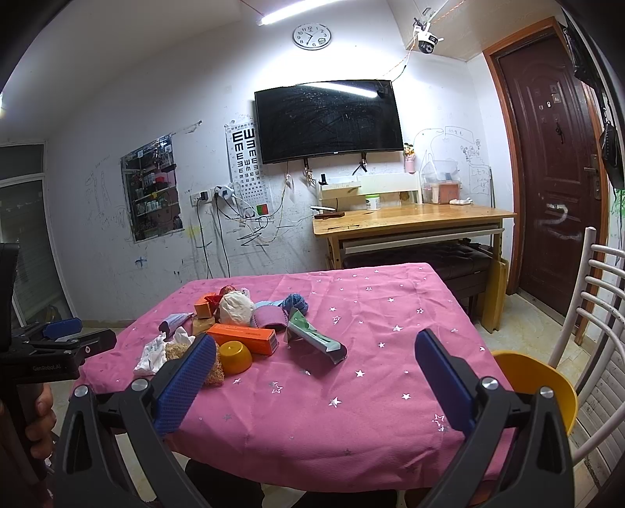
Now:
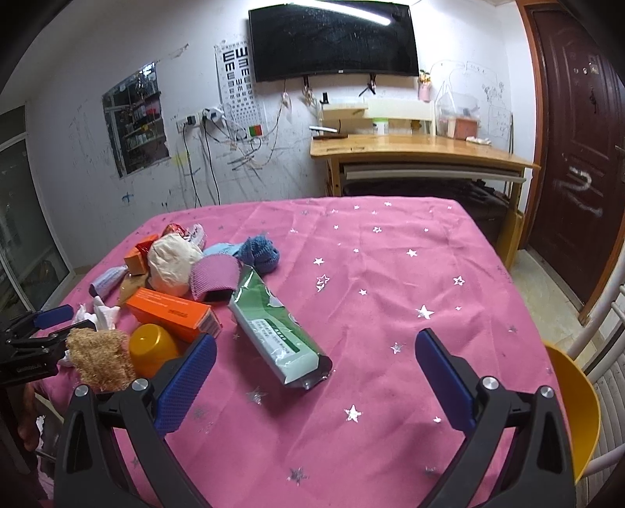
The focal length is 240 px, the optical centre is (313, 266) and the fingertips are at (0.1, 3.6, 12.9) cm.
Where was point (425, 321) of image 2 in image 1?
[397, 331]
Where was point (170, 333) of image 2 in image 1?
[246, 346]
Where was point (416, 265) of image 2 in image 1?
[394, 306]
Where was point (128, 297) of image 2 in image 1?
[204, 329]
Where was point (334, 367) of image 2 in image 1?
[348, 354]
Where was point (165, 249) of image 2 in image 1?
[233, 300]
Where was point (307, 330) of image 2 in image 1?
[331, 341]
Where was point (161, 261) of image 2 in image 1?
[231, 307]
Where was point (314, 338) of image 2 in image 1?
[337, 340]
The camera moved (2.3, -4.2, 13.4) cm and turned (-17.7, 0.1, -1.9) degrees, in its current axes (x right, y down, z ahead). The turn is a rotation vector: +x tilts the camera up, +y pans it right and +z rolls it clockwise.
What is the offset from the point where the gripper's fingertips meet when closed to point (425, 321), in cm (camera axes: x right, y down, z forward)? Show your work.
Same point in image 1: (397, 331)
Lens distortion: significant, but it mostly cancels in the depth
With the camera's turn undone = (397, 331) rotated by (17.7, -0.1, 1.9) degrees = (393, 258)
Disparity in y = 258 − 321 = -63 px
Pixels from centre = 258 − 266 = -8 px
Depth = (focal length × move down − pixels from centre × move ahead) ÷ disparity = (240 × (-4.2) − (-8) × 13.4) ÷ (-63) = (-1008 − (-107.2)) ÷ (-63) = -900.8 ÷ (-63) = 14.3 cm
Right of the camera ≈ 7.4 cm
Down from the camera ≈ 3.6 cm
Offset = (right, down, depth) − fingertips = (7.4, 3.6, 14.3) − (0.1, 3.6, 12.9) = (7.3, 0.0, 1.4) cm
If I closed now, would that point be between the fingertips? no
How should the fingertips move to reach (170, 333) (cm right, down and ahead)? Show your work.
Same point in image 1: (246, 346)
Lens distortion: too large to triangulate
Estimated depth ≈ 14.9 cm
Right of the camera ≈ -10.5 cm
Down from the camera ≈ 4.9 cm
Offset = (right, down, depth) − fingertips = (-10.5, 4.9, 14.9) − (0.1, 3.6, 12.9) = (-10.6, 1.3, 2.0) cm
If I closed now, would that point be between the fingertips? no
